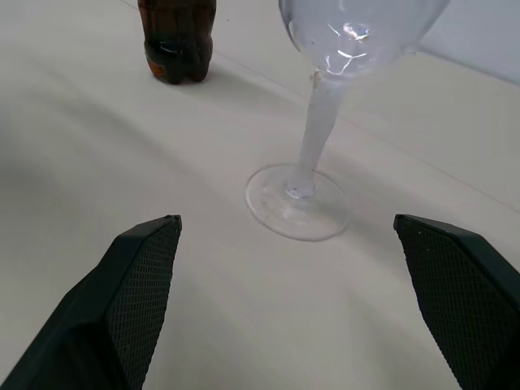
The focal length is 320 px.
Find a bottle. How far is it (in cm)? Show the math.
Position in the image: (177, 26)
Edges: (145, 42), (212, 42)
Span in pixels = 212 - 145 = 67 px
Real span ≈ 6.4 cm
Distance from the camera = focal length * real span / span in pixels = 320 * 6.4 / 67 = 30.6 cm
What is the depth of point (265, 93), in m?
0.354
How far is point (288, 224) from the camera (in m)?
0.208
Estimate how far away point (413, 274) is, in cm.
9.1
